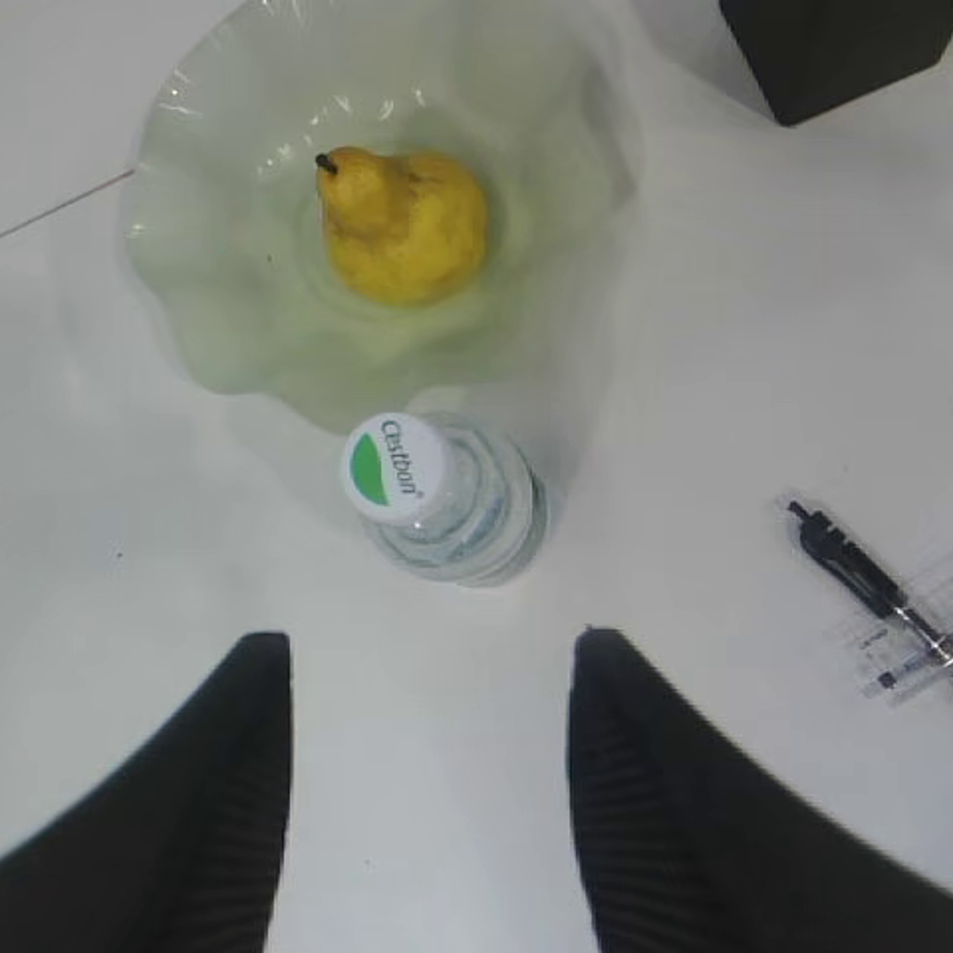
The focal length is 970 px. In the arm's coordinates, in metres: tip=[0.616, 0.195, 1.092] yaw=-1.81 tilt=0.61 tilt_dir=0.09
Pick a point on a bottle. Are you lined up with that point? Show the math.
Bottle: pixel (445, 495)
Spot straight below the gripper: (577, 666)
Error right in the picture ≈ -0.025 m
Error up in the picture ≈ 0.048 m
Picture right, in the arm's axes = (cos(yaw), sin(yaw)) = (cos(-1.81), sin(-1.81)) = (-0.237, -0.972)
Picture up, in the arm's axes = (-sin(yaw), cos(yaw)) = (0.972, -0.237)
Move = error right · picture right + error up · picture up = -0.025 · (-0.237, -0.972) + 0.048 · (0.972, -0.237) = (0.053, 0.013) m
Goal = tip + move = (0.616, 0.195) + (0.053, 0.013) = (0.669, 0.208) m
Length of the move = √(0.053² + 0.013²) = 0.055 m
Lined up (within 0.02 m)? 0.055 ≥ 0.02, so no
